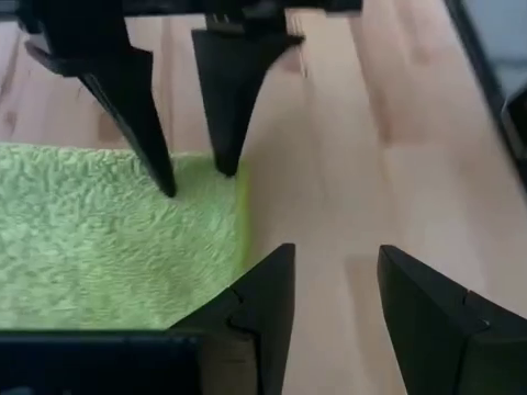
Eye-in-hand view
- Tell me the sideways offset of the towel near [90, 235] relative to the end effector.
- Roughly 11.0 centimetres left for the towel near [90, 235].
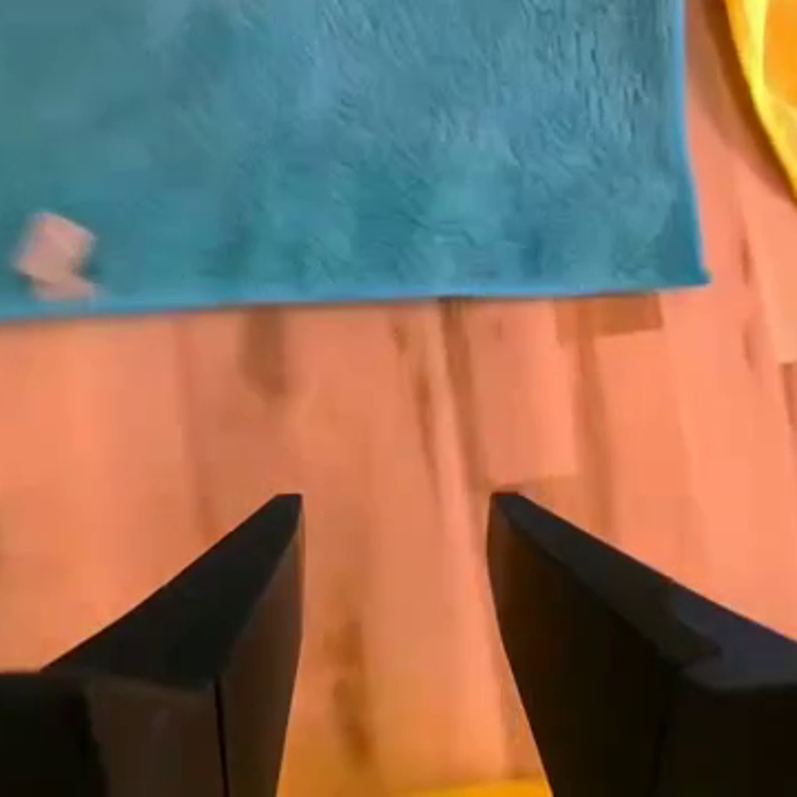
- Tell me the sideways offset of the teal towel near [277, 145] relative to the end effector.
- Roughly 3.1 centimetres left for the teal towel near [277, 145].
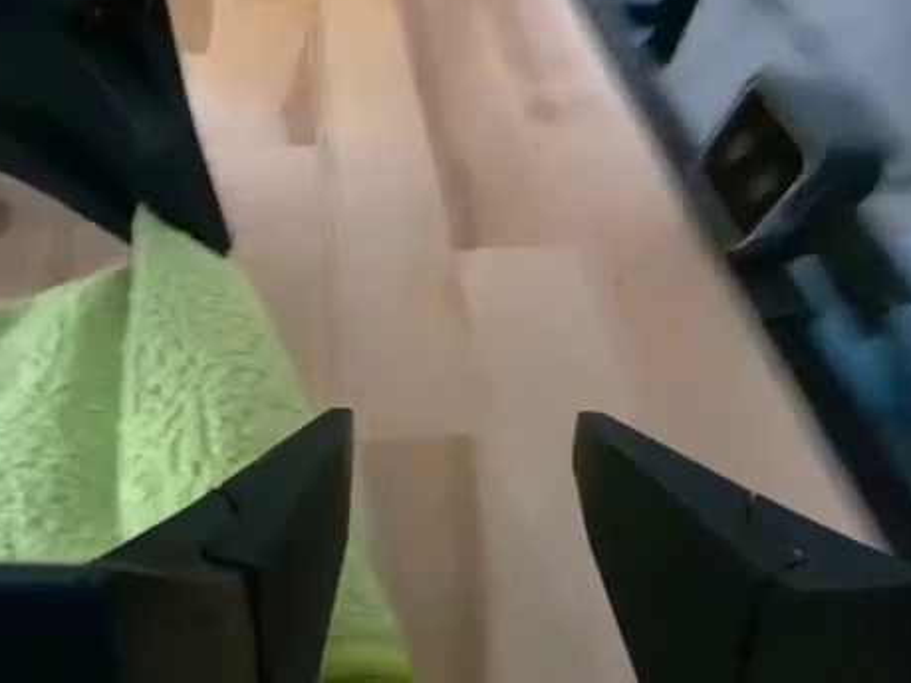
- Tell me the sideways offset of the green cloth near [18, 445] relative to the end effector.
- Roughly 10.3 centimetres left for the green cloth near [18, 445].
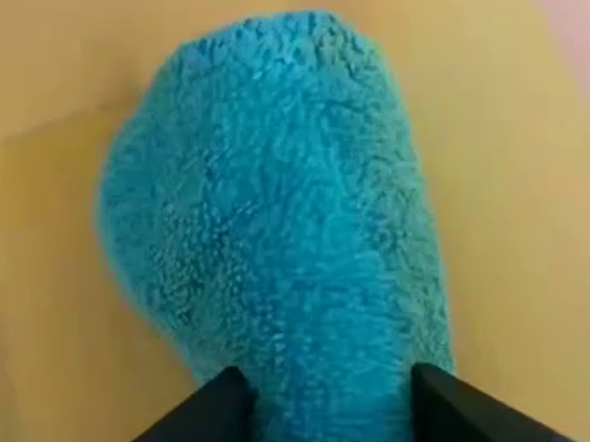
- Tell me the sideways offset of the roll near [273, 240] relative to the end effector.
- Roughly 1.1 centimetres left for the roll near [273, 240].
